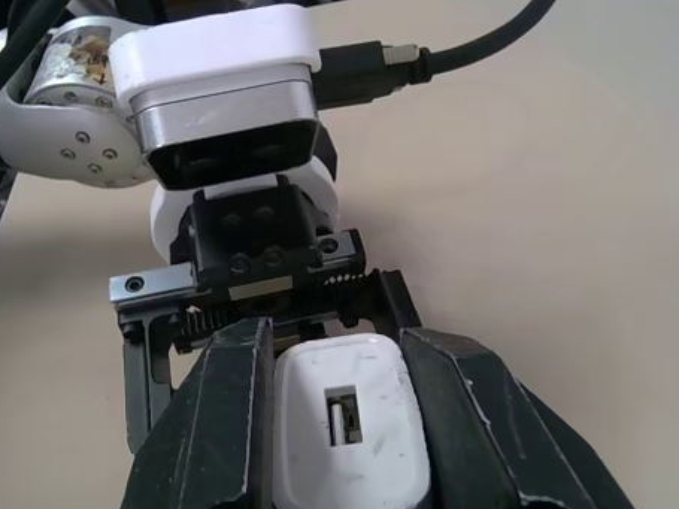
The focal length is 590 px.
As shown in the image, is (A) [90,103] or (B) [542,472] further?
(A) [90,103]

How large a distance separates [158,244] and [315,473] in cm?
13.4

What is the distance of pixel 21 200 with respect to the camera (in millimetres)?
342

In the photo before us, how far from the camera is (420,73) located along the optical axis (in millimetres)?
160

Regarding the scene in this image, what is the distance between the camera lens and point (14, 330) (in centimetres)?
24.6

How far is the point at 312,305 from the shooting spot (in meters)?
0.180

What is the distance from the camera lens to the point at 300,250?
0.552 feet

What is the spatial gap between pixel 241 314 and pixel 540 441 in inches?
4.78

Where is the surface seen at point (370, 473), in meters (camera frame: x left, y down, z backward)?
(-0.004, 0.029, -0.077)

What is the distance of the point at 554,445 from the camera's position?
0.065 m

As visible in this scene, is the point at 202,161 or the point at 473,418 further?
the point at 202,161

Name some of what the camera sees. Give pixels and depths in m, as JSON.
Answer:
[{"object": "white charger", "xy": [352, 444], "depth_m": 0.082}]

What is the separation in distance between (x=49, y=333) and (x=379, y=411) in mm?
203

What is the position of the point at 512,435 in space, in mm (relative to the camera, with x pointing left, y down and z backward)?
(-19, 20, -66)

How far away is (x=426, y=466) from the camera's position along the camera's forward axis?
7.8cm

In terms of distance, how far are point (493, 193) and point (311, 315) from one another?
0.483 ft

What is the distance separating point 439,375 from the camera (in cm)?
8.1

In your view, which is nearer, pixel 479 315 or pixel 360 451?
pixel 360 451
